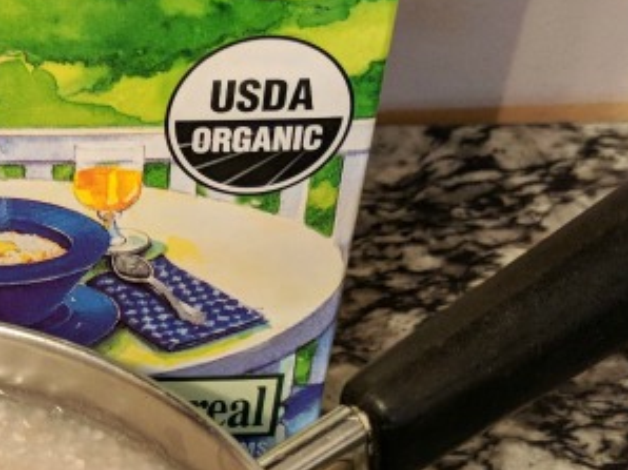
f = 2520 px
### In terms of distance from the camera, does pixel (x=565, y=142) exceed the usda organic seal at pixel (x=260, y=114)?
Yes.

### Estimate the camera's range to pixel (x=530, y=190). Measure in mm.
Roughly 539 millimeters.

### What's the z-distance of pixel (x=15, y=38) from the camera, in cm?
Roughly 40.7 centimeters.

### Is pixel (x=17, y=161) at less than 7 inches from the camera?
No.

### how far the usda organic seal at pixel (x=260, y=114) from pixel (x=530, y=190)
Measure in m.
Roughly 0.135 meters.

